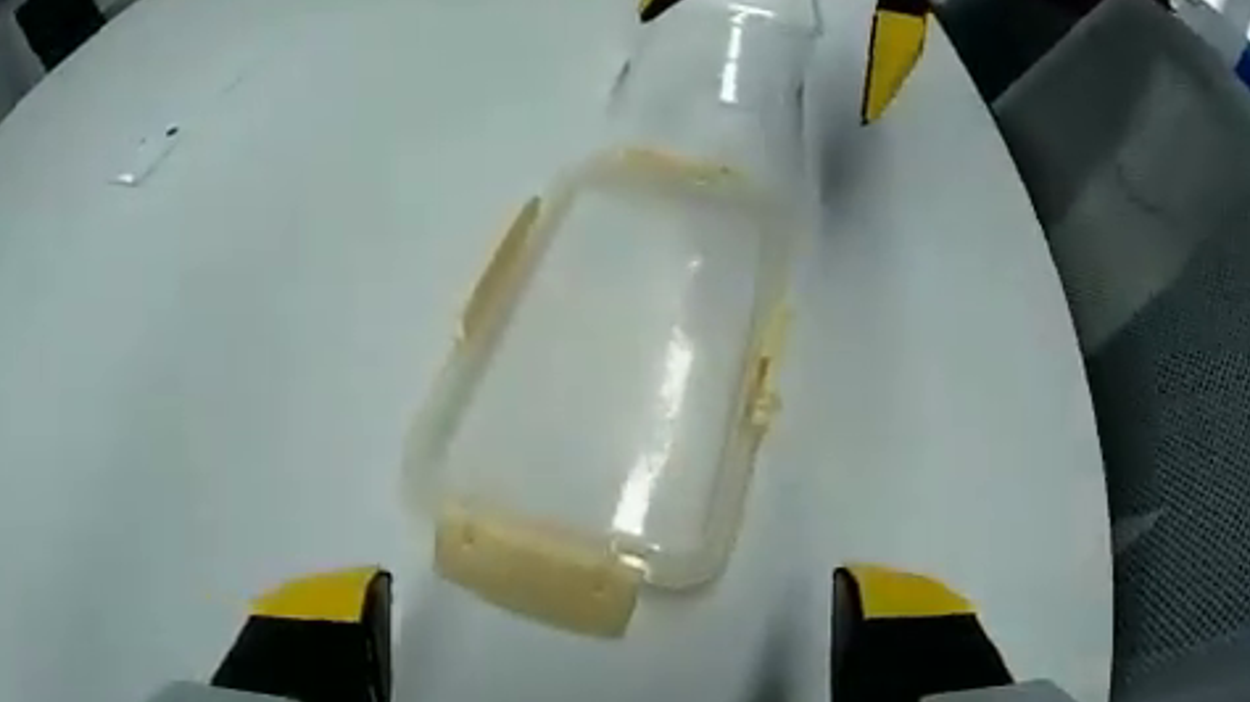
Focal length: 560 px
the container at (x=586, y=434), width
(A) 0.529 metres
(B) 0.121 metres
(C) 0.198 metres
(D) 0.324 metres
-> B
